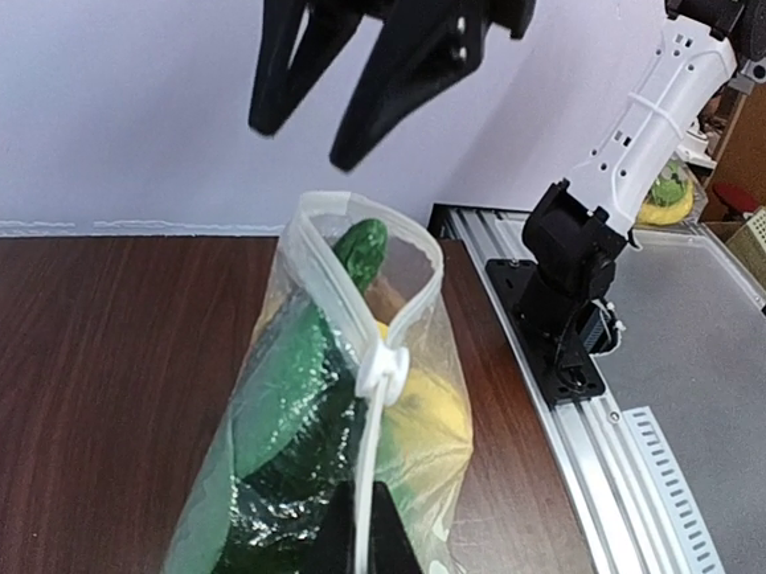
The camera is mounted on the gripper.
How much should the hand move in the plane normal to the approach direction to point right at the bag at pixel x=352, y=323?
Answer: It's 0.003 meters left and 0.021 meters up.
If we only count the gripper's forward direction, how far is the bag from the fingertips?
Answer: Roughly 0.045 meters.
